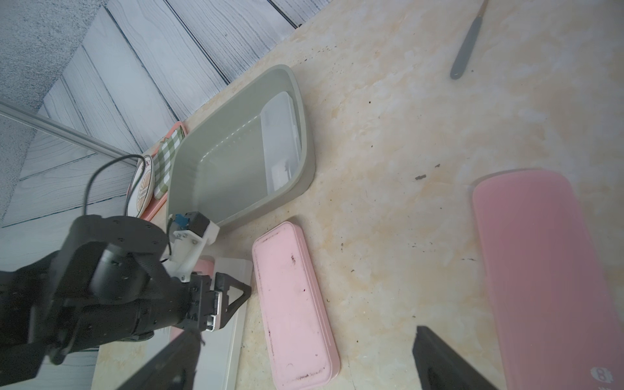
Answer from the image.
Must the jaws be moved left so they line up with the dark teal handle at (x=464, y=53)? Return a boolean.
false
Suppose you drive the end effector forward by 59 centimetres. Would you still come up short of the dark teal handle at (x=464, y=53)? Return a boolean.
false
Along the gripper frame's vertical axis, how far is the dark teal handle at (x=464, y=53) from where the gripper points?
up by 12.8 centimetres
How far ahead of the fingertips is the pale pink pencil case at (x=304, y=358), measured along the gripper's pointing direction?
9.8 centimetres
